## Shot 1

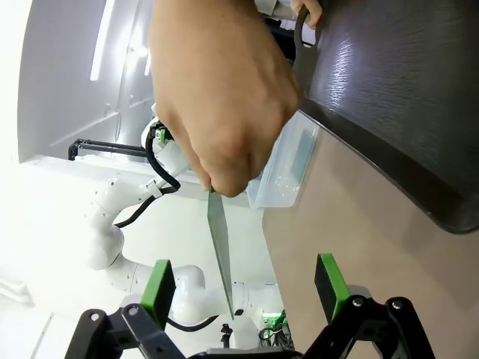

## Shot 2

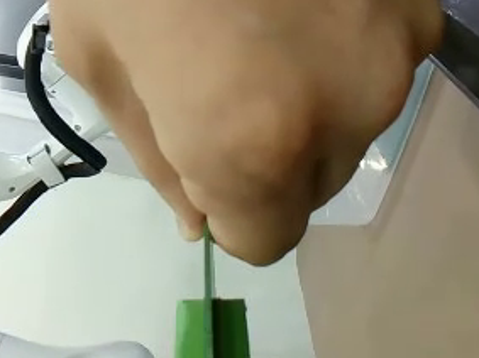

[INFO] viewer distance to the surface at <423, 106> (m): 0.5
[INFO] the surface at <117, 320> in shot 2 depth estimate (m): 2.1
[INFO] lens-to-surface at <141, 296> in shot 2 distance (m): 2.0
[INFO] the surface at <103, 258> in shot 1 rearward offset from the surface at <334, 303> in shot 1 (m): 0.6
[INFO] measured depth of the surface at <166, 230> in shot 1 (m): 1.9
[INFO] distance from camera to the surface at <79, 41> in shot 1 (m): 2.1
